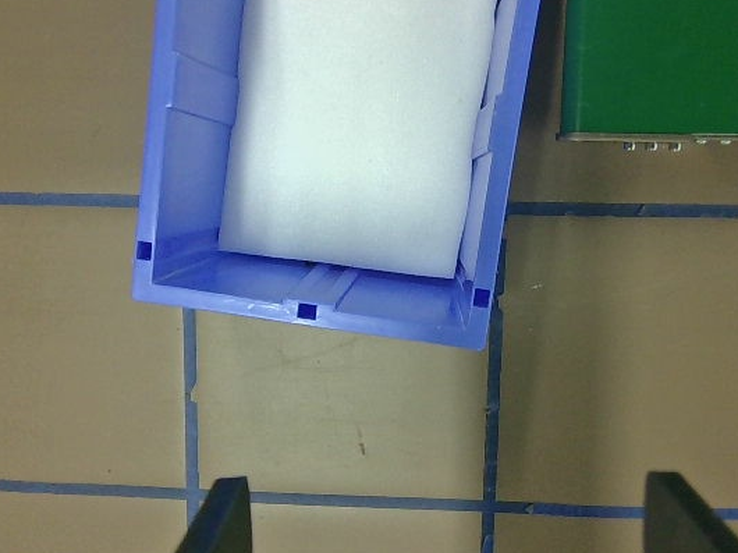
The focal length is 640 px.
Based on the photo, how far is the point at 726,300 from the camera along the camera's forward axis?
47.2cm

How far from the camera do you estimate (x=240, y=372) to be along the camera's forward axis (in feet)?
1.702

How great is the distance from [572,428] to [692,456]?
0.310 ft

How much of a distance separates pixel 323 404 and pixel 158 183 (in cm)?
23.2

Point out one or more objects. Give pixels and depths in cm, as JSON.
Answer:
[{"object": "blue rectangular plastic bin", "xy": [337, 293], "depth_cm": 40.5}, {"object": "dark green conveyor belt", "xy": [702, 29], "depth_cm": 38.2}]

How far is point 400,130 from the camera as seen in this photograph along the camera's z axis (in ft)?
1.453

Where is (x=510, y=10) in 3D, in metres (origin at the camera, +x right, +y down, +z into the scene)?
(0.081, -0.152, 0.361)

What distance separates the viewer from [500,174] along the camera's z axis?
345 millimetres

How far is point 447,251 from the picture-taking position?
1.488 ft

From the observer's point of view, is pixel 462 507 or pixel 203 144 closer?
pixel 203 144

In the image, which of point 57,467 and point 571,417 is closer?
point 571,417

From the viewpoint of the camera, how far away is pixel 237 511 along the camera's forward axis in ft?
0.433

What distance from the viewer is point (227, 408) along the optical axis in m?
0.525

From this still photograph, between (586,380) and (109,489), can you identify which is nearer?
(586,380)

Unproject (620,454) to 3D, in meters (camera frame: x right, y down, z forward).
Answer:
(0.196, 0.139, 0.498)

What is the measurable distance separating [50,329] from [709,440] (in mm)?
526

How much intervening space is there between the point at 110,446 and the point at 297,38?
35.8 cm

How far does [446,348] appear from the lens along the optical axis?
1.635ft
